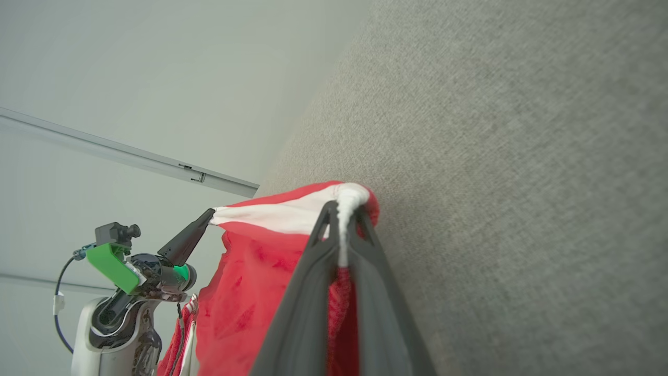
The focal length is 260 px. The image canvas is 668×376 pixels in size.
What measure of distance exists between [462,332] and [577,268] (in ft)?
0.13

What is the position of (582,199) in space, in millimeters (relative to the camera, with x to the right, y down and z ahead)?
(64, 3, 65)

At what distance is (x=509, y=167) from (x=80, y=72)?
28.29 inches

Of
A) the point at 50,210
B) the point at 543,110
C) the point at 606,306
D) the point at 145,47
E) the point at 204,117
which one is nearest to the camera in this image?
the point at 606,306

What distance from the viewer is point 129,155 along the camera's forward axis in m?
0.65

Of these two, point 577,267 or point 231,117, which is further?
point 231,117

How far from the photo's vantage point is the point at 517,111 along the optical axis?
84mm

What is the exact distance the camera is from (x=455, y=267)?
89 millimetres

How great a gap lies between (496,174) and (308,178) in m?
0.15

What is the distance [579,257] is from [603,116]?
0.04 meters

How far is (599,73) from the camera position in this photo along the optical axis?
6.7 cm

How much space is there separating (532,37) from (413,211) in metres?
0.07

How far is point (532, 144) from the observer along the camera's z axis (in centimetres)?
7.8

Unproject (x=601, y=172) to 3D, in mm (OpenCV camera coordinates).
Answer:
(67, -4, 63)

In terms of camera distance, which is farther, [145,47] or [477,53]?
[145,47]

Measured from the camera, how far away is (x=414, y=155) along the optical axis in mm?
117

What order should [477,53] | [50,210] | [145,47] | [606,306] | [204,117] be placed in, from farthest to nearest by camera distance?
[50,210] > [204,117] > [145,47] > [477,53] > [606,306]

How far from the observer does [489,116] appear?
0.09m

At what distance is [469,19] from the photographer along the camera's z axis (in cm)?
11.0

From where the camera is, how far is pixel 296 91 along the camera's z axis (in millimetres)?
594

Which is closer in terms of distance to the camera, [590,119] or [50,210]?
[590,119]

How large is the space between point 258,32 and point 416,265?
53.5 centimetres

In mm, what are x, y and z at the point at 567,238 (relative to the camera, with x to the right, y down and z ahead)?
(61, 14, 66)
